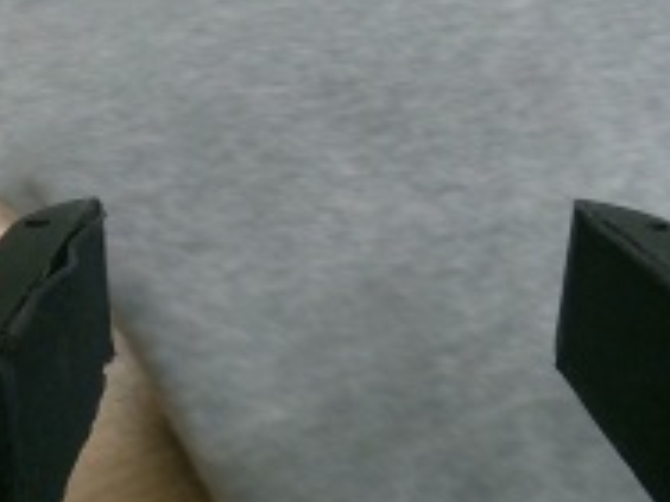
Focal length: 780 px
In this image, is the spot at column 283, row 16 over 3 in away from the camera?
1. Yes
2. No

1. Yes

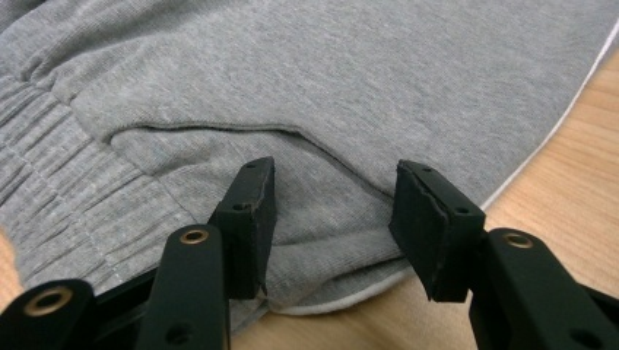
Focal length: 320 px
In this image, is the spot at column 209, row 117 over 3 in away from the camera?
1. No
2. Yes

2. Yes

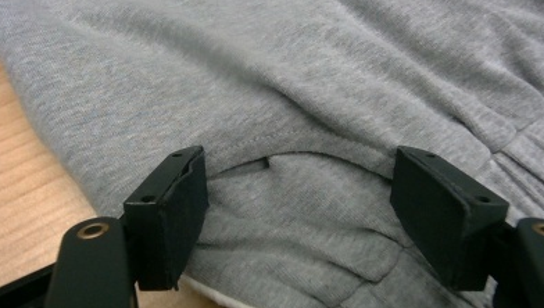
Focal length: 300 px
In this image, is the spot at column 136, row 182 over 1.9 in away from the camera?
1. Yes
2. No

1. Yes

